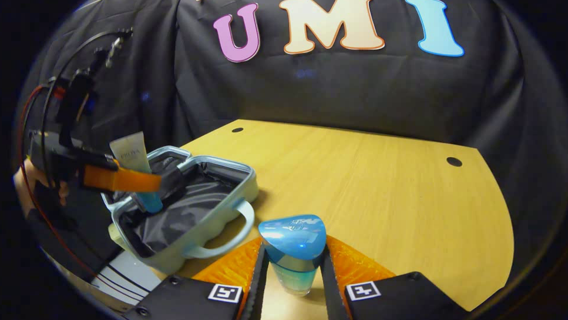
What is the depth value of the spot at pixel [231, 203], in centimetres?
36.2 centimetres
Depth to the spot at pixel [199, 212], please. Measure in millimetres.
384 millimetres
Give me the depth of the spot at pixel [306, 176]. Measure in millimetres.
493 millimetres
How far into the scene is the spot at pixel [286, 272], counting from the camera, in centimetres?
12.1 centimetres
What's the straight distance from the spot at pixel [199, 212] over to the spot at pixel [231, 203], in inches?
3.7 inches
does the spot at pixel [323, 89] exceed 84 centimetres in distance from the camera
no
